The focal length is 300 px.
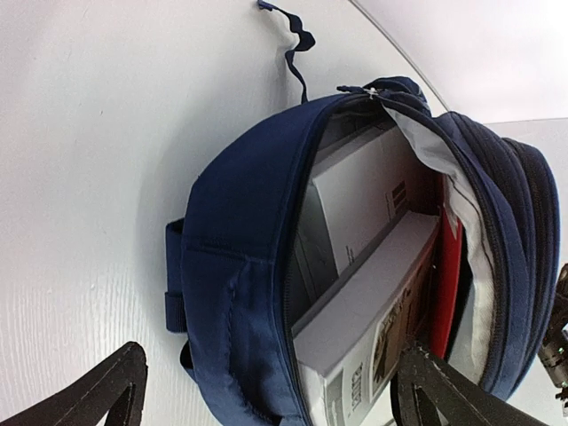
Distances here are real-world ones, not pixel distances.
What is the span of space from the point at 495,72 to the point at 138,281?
0.742 m

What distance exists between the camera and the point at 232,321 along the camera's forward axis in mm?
148

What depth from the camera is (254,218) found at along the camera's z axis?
14.3cm

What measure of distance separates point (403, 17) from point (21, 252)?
23.80 inches

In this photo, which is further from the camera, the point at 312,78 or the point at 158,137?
the point at 312,78

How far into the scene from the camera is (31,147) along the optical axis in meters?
0.143

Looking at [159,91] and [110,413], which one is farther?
[159,91]

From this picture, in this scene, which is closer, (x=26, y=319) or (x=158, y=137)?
(x=26, y=319)

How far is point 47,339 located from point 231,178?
163mm

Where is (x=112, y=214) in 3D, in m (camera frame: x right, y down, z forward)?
(-0.109, 0.005, 0.181)

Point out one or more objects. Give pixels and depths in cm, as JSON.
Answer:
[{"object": "loose navy strap", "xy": [307, 40], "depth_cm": 28.8}, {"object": "student bag", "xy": [240, 266], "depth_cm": 14.2}]

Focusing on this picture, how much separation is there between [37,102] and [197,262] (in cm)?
14.6

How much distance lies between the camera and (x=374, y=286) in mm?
205

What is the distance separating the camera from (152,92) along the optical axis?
197mm

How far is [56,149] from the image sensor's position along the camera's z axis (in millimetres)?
154

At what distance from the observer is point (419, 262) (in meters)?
0.219

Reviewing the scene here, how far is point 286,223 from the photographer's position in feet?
0.443

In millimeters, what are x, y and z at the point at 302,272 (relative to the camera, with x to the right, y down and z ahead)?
(19, 47, 216)
